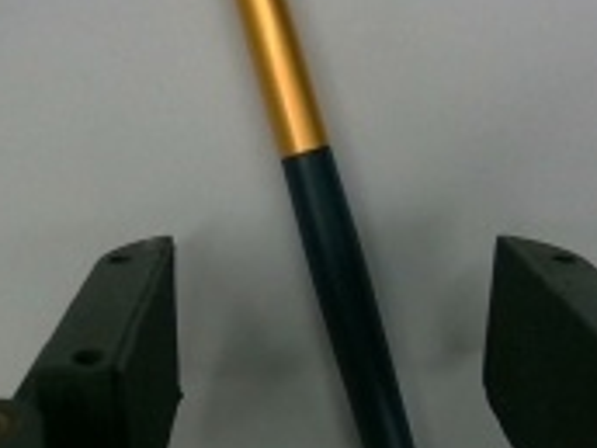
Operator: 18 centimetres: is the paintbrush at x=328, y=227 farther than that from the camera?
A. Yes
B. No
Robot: B. No
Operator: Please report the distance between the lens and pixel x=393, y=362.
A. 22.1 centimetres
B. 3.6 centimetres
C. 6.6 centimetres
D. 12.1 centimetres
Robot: D. 12.1 centimetres
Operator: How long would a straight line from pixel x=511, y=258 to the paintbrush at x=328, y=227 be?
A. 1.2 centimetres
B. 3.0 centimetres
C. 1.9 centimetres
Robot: B. 3.0 centimetres
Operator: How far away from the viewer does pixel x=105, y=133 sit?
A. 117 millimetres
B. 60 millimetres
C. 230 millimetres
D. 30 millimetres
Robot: A. 117 millimetres
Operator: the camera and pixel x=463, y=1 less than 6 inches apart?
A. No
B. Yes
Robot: B. Yes
